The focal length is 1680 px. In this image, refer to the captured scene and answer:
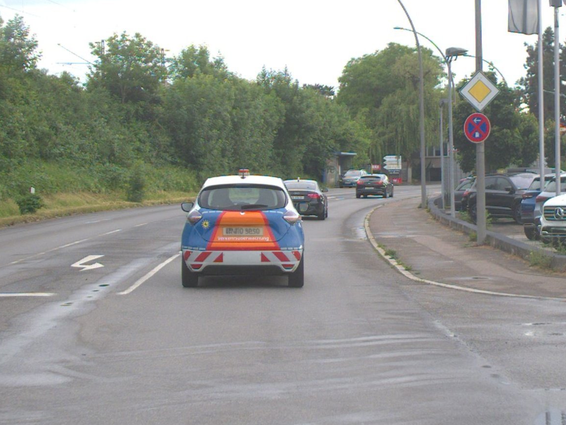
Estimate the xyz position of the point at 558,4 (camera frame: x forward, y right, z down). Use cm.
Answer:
(3802, 626, -468)

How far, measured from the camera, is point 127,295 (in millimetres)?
22392

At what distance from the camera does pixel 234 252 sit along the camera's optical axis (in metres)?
22.2

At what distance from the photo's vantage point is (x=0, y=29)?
6577 centimetres

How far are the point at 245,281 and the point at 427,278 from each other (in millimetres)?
4966

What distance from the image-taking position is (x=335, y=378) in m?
13.5

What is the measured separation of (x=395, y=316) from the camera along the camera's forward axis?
19361 millimetres

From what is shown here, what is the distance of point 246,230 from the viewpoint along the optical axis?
878 inches

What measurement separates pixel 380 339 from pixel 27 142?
47.3 metres

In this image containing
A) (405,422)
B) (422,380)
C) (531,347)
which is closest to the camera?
(405,422)

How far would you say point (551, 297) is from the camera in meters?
22.1

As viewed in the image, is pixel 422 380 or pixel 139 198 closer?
pixel 422 380

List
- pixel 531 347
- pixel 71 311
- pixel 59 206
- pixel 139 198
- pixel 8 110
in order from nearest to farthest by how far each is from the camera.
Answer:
pixel 531 347 → pixel 71 311 → pixel 59 206 → pixel 8 110 → pixel 139 198

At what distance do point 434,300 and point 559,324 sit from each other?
161 inches

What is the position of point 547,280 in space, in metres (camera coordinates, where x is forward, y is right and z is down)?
(24.78, 3.91, 1.00)

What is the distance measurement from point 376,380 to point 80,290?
1115cm

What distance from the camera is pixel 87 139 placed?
250ft

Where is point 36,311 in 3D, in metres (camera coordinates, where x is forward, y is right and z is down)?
(19.82, -2.91, 1.16)

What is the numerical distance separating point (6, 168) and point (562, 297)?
40.6 metres

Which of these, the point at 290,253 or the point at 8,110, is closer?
the point at 290,253

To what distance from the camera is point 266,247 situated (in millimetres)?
22241

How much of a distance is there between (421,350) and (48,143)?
53694 millimetres

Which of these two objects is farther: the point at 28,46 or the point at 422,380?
the point at 28,46
